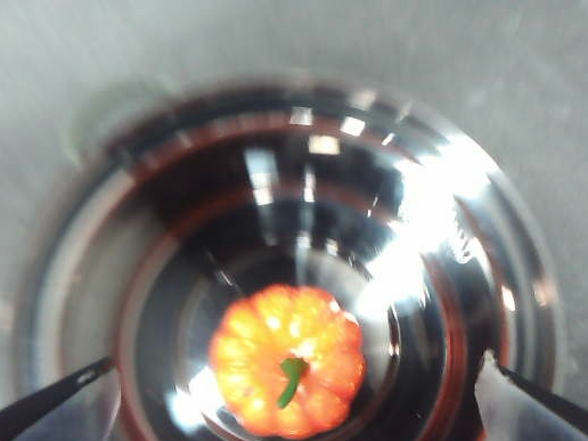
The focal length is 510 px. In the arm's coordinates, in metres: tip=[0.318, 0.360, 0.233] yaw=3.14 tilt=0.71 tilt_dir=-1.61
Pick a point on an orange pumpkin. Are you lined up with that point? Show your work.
Orange pumpkin: pixel (287, 360)
Going straight down, the gripper lands at: (290, 405)
Error right in the image ≈ -0.002 m
Error up in the image ≈ 0.020 m
Image right, in the arm's axes = (cos(yaw), sin(yaw)) = (cos(3.14), sin(3.14)) = (-1.000, 0.002)
Image up, in the arm's axes = (-sin(yaw), cos(yaw)) = (-0.002, -1.000)
Move = error right * image right + error up * image up = -0.002 * (-1.000, 0.002) + 0.020 * (-0.002, -1.000) = (0.002, -0.020) m
Goal = tip + move = (0.318, 0.360) + (0.002, -0.020) = (0.320, 0.340) m
Distance to move = sqrt(0.002^2 + (-0.020)^2) = 0.02010 m
Lined up (within 0.02 m)? 0.02010 >= 0.02, so no
